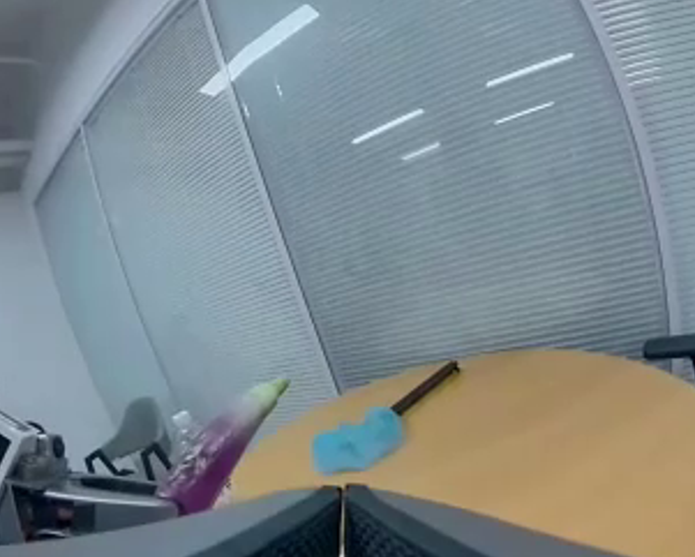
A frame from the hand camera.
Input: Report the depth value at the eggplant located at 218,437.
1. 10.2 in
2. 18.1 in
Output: 1. 10.2 in
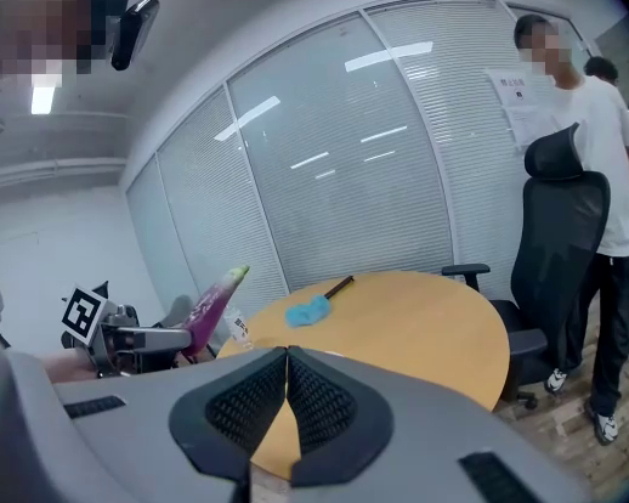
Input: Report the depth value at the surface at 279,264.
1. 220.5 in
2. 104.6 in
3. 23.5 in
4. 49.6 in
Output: 4. 49.6 in
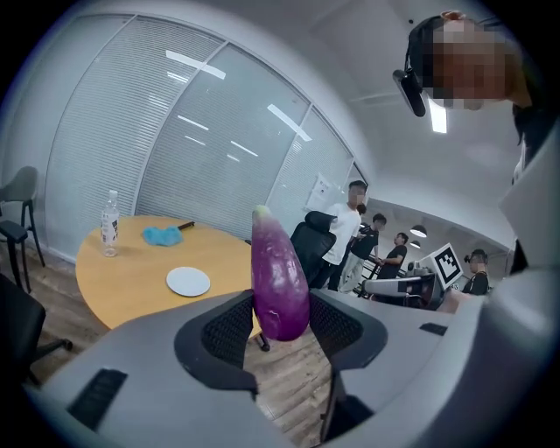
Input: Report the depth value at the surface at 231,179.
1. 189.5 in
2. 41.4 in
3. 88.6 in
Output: 2. 41.4 in
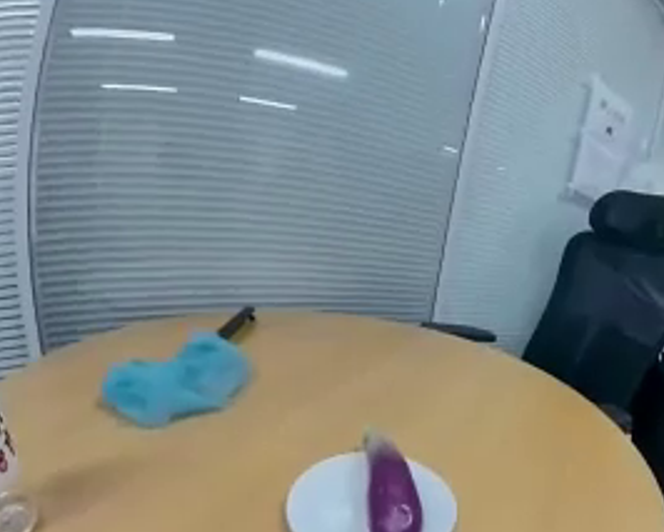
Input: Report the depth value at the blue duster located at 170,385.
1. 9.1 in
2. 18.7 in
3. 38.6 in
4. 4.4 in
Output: 2. 18.7 in
